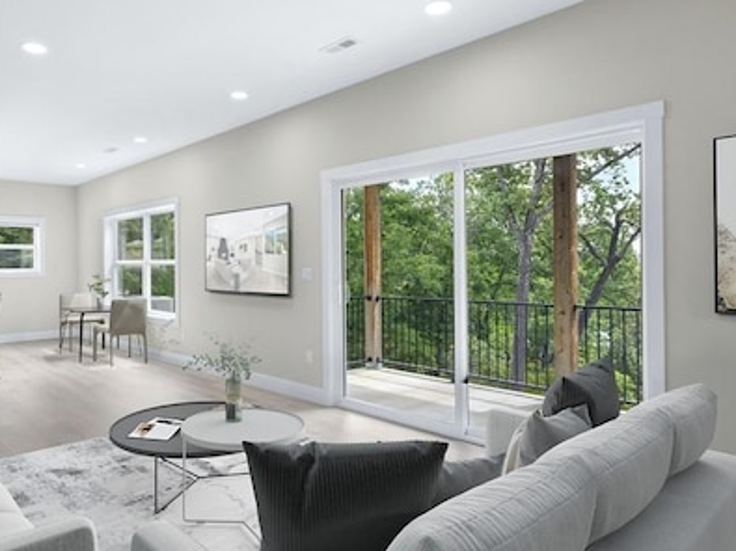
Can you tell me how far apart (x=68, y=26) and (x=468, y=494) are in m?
3.54

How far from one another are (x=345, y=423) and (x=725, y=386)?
2447mm

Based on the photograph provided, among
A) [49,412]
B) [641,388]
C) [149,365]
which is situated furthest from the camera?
[149,365]

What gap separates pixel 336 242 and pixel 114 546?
10.2 feet

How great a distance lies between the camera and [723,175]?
9.89 ft

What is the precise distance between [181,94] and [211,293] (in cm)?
238

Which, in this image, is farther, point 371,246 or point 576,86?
point 371,246

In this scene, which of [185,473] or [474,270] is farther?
[474,270]

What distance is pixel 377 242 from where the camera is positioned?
202 inches

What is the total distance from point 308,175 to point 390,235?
3.10 ft

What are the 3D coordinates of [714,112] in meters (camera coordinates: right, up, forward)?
(1.67, 0.80, 3.08)

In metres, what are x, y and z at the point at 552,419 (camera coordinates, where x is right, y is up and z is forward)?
(0.51, -0.41, 1.74)

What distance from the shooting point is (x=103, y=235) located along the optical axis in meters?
8.57

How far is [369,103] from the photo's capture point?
4.66 metres

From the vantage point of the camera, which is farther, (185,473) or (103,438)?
(103,438)

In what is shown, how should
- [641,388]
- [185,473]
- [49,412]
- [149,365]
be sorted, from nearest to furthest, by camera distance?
[185,473]
[641,388]
[49,412]
[149,365]

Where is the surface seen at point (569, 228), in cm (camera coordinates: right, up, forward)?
(125, 31, 390)

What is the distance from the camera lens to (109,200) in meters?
8.34

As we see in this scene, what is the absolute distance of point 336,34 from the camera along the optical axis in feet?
12.1

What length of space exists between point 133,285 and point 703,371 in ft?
23.3

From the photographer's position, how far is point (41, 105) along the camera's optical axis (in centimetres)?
479

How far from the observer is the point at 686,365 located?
10.5 feet

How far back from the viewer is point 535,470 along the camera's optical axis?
4.03 feet
